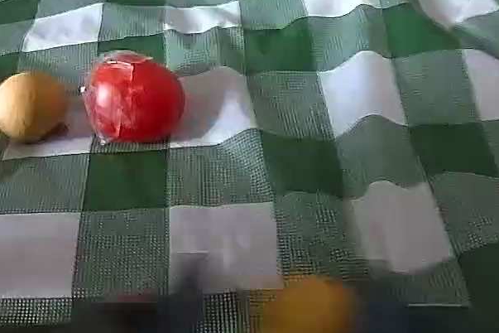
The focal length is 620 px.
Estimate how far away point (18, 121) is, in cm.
19.5
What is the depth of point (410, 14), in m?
0.243
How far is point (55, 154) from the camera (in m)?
0.199
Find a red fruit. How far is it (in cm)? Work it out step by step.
Pixel: (135, 98)
Edges: (83, 94), (183, 99)
Size in the image = sqrt((183 - 83)**2 + (99 - 94)**2) = 100 px
True size ~ 3.4 cm
Depth = focal length * true size / size in the image = 620 * 3.4 / 100 = 21.1 cm
